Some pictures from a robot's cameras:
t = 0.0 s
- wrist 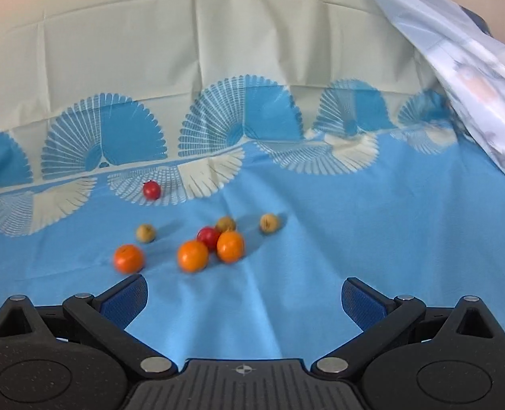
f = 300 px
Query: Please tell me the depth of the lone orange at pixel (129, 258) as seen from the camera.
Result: Approximately 13.0 inches.
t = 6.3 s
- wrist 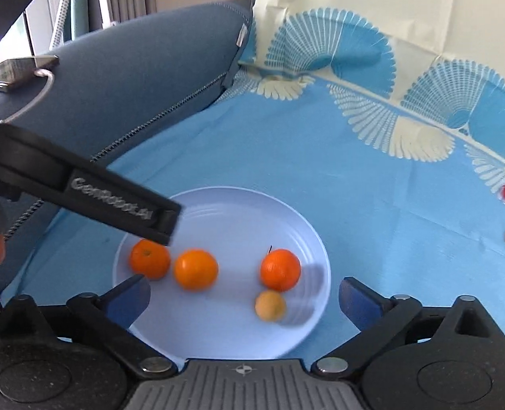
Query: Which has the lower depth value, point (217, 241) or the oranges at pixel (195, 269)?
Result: The oranges at pixel (195, 269).
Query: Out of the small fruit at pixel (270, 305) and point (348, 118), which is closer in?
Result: The small fruit at pixel (270, 305).
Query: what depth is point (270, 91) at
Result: Approximately 20.5 inches.
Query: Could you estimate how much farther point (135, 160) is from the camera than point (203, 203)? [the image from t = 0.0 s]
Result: Approximately 4.2 inches.
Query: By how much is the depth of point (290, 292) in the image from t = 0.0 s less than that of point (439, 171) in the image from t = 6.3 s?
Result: 3.9 inches.
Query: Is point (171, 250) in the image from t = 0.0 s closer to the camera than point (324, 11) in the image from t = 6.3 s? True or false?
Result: True.
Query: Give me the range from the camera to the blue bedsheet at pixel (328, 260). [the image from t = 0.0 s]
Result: Approximately 13.4 inches.
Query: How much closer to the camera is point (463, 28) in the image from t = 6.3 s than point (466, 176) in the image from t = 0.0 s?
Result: 4.0 inches.
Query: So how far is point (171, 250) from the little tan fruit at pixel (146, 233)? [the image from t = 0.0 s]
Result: Approximately 1.7 inches.
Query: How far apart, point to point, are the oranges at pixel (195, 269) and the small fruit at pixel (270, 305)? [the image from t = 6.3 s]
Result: Approximately 2.7 inches.
